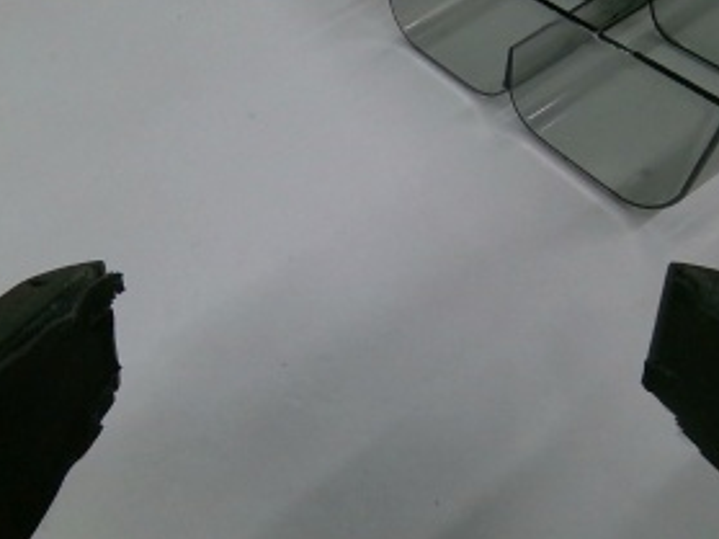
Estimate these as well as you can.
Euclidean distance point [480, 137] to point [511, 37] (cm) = 3
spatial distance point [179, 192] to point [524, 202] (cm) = 11
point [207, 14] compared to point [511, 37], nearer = point [511, 37]
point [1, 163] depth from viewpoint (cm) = 20
